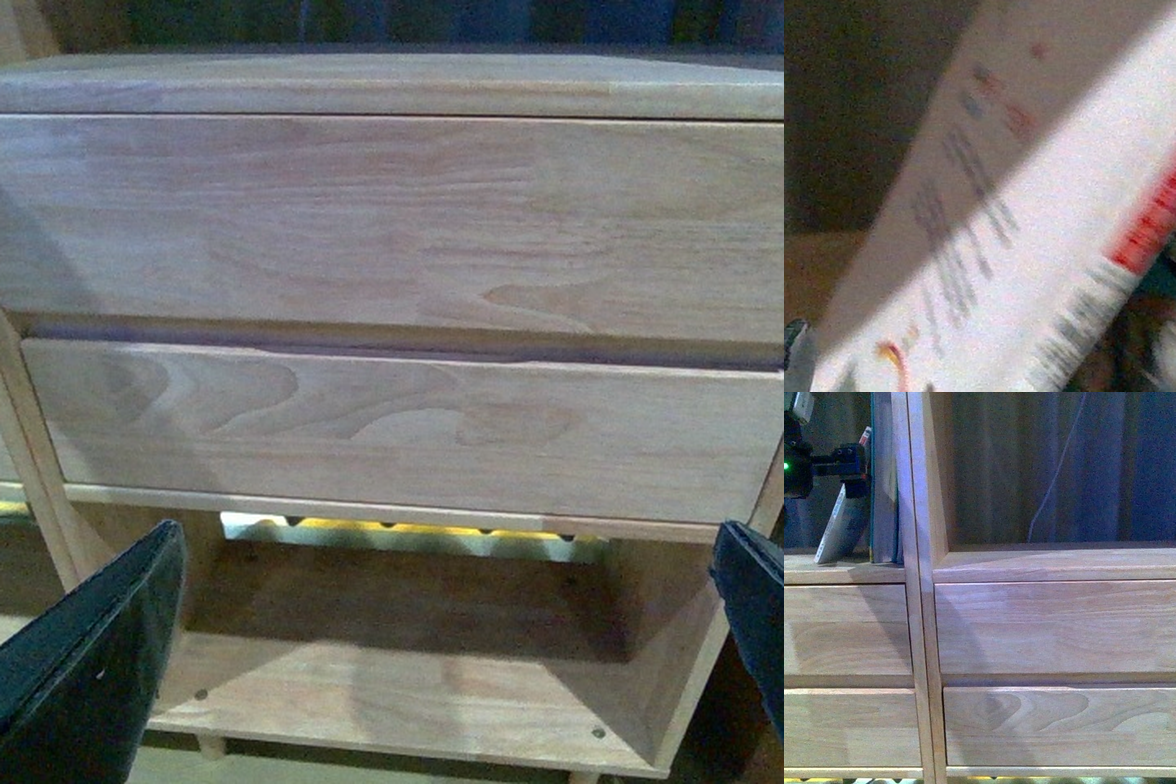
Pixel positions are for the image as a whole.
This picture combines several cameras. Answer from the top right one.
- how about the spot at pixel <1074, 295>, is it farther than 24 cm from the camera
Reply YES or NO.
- NO
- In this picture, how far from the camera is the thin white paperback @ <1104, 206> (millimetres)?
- 103 mm from the camera.
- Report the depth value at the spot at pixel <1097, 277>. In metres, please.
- That's 0.096 m.
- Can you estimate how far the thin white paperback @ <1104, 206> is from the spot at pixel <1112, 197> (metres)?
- That's roughly 0.003 m.
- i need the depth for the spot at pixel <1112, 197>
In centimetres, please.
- Around 10.1 cm.
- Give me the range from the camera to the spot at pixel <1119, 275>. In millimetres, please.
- I'd say 93 mm.
